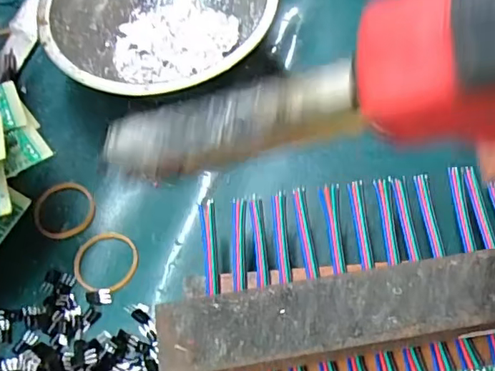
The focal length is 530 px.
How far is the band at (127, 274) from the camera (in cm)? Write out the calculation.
Edges: (73, 262), (138, 262)
Real size: about 3.3 cm
Size in pixels = 138 - 73 = 65 px
Depth = focal length * real size / size in pixels = 530 * 3.3 / 65 = 26.9 cm
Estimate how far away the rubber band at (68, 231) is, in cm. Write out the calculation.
Edges: (33, 211), (95, 211)
Real size: about 3.3 cm
Size in pixels = 95 - 33 = 62 px
Depth = focal length * real size / size in pixels = 530 * 3.3 / 62 = 28.2 cm
